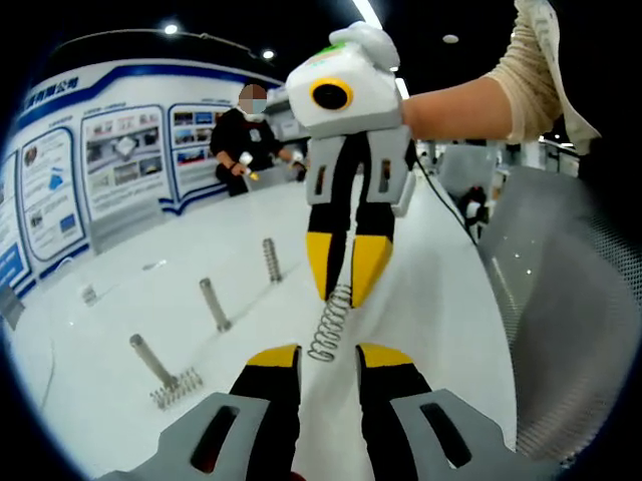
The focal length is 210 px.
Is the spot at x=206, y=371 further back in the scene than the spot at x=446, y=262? No
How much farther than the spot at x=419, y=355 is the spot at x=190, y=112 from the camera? Measured from the camera, the spot at x=190, y=112 sits behind the spot at x=419, y=355 by 1524 mm.
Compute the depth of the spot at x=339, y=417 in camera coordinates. The spot at x=339, y=417 lies at roughly 104 mm from the camera.
